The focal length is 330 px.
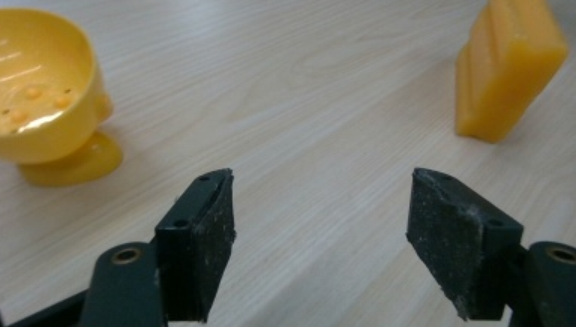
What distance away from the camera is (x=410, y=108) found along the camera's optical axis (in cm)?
23.7

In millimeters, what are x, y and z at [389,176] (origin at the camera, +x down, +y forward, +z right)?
(8, 192, 60)

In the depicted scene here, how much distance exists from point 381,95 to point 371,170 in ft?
0.260

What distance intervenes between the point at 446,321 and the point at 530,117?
185mm

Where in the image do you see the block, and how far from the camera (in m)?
[507, 59], 0.176 m

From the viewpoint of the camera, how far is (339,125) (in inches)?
8.63

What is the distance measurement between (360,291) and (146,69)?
21.5cm

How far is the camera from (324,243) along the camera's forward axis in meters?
0.159

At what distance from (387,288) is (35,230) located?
0.167 metres

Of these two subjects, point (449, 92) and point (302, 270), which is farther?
point (449, 92)

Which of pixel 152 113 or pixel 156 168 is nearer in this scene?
pixel 156 168

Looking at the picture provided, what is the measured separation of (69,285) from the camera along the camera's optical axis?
5.47 inches

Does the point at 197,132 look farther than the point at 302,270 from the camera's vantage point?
Yes

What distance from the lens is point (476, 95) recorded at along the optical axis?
20.4 cm

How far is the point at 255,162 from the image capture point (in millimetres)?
192

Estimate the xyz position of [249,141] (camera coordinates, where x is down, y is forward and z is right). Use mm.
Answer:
(-13, 203, -24)

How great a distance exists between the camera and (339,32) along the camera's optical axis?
31.0 centimetres

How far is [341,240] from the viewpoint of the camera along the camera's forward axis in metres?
0.161
